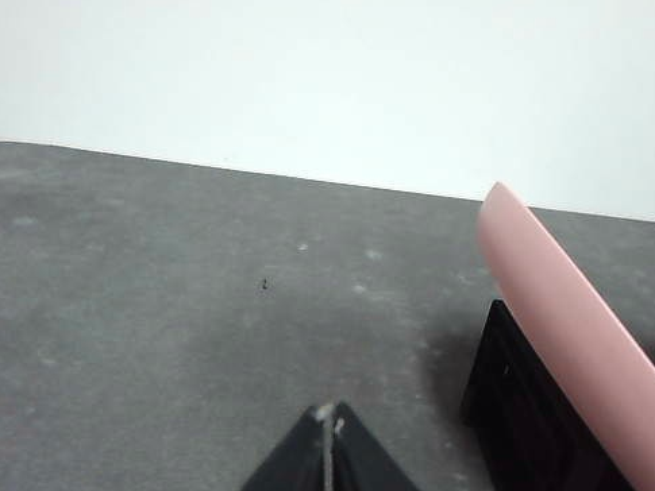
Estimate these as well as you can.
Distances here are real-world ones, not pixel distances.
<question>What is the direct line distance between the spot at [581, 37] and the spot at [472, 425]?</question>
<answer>About 0.505 metres</answer>
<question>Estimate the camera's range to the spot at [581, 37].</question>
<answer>About 0.685 metres</answer>
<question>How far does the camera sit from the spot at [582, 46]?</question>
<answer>About 0.689 metres</answer>
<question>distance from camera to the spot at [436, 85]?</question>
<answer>About 0.707 metres</answer>
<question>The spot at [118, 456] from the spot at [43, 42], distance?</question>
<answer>About 0.545 metres</answer>
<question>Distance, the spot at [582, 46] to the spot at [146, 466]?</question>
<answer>About 0.630 metres</answer>
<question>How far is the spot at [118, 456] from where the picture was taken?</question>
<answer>About 0.300 metres</answer>
